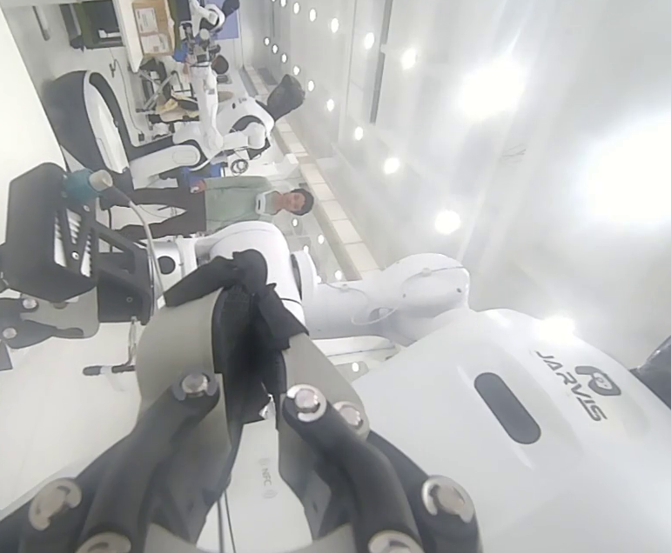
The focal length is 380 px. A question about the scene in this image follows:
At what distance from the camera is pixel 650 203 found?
3.631 metres

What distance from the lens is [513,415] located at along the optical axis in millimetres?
362

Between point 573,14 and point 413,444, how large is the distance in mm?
4637

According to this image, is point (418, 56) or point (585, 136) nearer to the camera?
point (585, 136)

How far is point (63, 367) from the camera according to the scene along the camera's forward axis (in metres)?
1.656

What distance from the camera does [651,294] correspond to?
3690mm

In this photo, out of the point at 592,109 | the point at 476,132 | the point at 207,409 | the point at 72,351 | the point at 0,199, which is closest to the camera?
the point at 207,409

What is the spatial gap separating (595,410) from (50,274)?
403 mm

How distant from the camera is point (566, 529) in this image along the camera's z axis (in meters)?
0.313

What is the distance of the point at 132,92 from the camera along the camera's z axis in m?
3.619

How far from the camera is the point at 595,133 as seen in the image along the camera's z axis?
3893 millimetres

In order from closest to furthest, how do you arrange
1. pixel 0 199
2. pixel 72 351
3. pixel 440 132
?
pixel 0 199
pixel 72 351
pixel 440 132

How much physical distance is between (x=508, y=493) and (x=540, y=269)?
4.544 m

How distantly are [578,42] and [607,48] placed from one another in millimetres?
256

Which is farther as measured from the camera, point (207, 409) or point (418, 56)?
point (418, 56)

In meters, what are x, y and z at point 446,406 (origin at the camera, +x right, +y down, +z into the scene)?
(0.099, 0.125, 0.386)

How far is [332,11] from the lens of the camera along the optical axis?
6.231m

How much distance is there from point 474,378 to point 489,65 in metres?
4.904

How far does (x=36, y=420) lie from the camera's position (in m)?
1.358

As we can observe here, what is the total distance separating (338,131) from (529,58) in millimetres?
3087

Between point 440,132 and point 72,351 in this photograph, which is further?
point 440,132

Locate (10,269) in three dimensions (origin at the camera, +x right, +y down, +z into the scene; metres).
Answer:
(-0.159, -0.003, 0.163)

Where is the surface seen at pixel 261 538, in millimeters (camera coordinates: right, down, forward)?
(-64, 222, 306)
